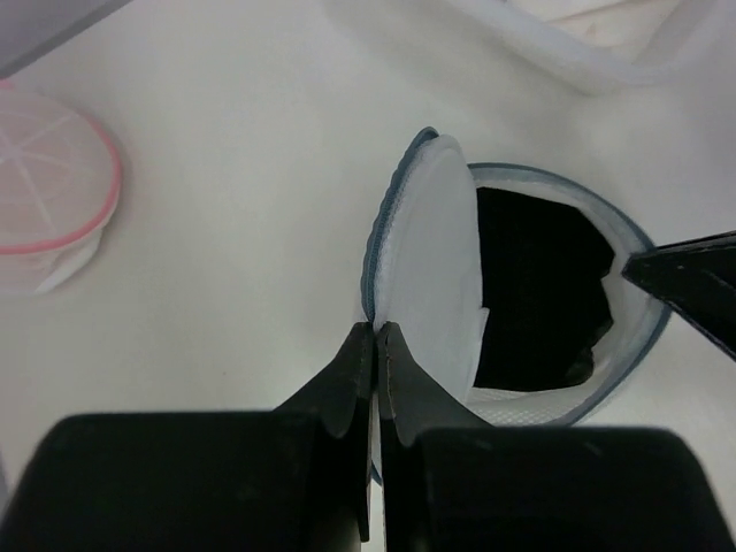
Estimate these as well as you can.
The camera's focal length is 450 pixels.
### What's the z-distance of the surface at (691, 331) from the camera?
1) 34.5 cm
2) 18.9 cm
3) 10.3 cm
1

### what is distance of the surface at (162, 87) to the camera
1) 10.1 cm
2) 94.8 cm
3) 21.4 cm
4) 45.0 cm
4

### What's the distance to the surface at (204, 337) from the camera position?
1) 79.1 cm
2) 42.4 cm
2

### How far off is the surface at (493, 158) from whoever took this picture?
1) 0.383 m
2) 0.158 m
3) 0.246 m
1

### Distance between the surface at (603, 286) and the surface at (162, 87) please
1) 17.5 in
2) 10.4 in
1

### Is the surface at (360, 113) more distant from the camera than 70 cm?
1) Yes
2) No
2

